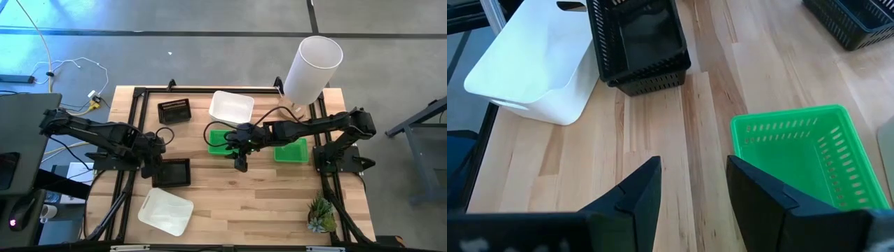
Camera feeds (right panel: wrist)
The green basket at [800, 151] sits 218 millimetres from the gripper's fingertips.
